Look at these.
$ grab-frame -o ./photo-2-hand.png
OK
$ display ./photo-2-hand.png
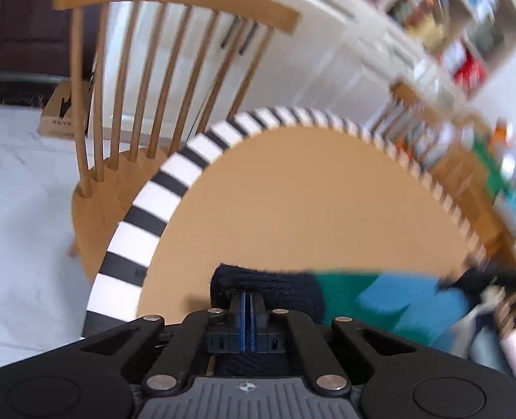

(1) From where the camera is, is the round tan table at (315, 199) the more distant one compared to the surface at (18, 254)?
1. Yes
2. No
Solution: 2.
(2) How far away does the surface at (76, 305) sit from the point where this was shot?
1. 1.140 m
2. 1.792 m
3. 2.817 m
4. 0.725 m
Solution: 4.
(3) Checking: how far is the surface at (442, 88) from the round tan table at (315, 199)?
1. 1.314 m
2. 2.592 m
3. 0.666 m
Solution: 1.
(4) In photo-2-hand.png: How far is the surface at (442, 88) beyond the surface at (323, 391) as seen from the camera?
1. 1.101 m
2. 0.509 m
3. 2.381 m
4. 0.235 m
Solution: 1.
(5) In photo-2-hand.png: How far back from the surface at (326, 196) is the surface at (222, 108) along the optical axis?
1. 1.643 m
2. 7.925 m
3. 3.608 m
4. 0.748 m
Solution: 4.
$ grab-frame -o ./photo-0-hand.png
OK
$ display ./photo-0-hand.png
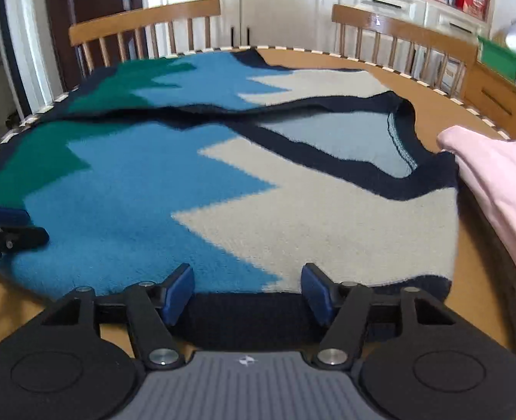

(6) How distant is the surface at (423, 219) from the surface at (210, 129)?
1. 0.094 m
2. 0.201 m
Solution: 2.
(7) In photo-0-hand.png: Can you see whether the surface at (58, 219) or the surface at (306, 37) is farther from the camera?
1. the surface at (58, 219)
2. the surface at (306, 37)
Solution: 2.
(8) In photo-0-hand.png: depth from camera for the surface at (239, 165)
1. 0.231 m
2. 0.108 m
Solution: 1.
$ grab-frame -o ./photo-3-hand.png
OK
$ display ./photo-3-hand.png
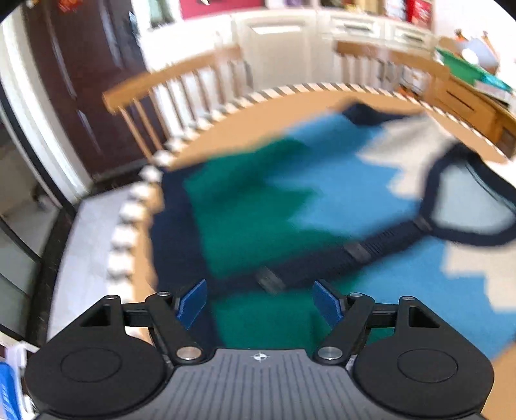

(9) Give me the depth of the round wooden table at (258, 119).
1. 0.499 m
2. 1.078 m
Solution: 1.
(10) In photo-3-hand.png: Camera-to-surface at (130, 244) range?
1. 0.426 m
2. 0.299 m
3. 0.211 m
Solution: 2.
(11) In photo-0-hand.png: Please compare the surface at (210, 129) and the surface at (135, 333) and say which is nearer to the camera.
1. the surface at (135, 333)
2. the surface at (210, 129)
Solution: 1.
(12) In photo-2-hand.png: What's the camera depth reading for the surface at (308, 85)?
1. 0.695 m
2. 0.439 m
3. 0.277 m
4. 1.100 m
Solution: 4.
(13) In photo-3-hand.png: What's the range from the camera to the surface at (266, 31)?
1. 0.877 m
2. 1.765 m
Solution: 1.
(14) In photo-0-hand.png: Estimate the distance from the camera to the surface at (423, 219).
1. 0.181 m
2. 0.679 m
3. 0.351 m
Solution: 1.
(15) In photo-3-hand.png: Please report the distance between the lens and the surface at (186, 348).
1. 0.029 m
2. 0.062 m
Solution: 2.
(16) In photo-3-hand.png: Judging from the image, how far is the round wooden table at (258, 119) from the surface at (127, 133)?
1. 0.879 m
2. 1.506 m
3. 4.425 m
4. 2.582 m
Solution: 2.
